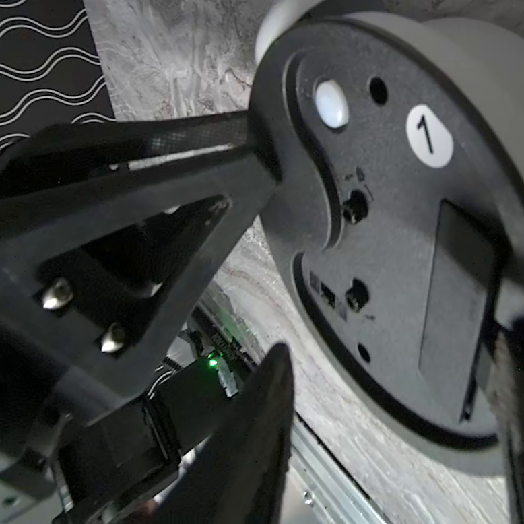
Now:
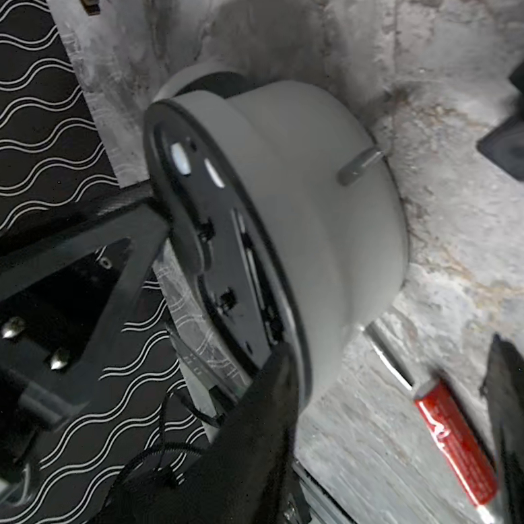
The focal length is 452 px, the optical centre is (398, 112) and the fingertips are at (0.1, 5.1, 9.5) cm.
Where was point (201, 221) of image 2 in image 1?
[340, 190]
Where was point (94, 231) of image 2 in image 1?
[182, 180]
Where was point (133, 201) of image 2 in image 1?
[229, 144]
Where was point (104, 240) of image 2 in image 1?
[192, 194]
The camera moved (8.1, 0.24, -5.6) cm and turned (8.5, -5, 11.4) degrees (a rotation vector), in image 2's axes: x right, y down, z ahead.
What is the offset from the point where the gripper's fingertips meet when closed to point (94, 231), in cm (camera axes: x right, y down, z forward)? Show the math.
Same point in image 1: (182, 180)
Lens distortion: small
Without the rotation = (182, 180) rotated by (-8.5, 5, -11.4) degrees = (245, 285)
Shift in x = 245 − 94 = 151 px
Pixels from centre = 245 − 398 = -153 px
Depth = (focal length × move right − pixels from centre × move ahead) ÷ shift = (452 × 8.1 − (-153) × (-5.6)) ÷ 151 = (3661.2 − 856.8) ÷ 151 = 2804.4 ÷ 151 = 18.6 cm
Right of the camera ≈ -12.5 cm
Down from the camera ≈ 4.5 cm
Offset = (right, down, depth) − fingertips = (-12.5, 4.5, 18.6) − (0.1, 5.1, 9.5) = (-12.6, -0.6, 9.1) cm
Between the fingers? no
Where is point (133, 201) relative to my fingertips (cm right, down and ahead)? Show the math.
Same point in image 1: (229, 144)
Lens distortion: small
Without the rotation = (229, 144) rotated by (-8.5, 5, -11.4) degrees = (285, 240)
Shift in x = 285 − 133 = 152 px
Pixels from centre = 285 − 398 = -113 px
Depth = (focal length × move right − pixels from centre × move ahead) ÷ shift = (452 × 8.1 − (-113) × (-5.6)) ÷ 152 = (3661.2 − 632.8) ÷ 152 = 3028.4 ÷ 152 = 19.9 cm
Right of the camera ≈ -11.6 cm
Down from the camera ≈ 3.7 cm
Offset = (right, down, depth) − fingertips = (-11.6, 3.7, 19.9) − (0.1, 5.1, 9.5) = (-11.7, -1.4, 10.4) cm
Between the fingers? no
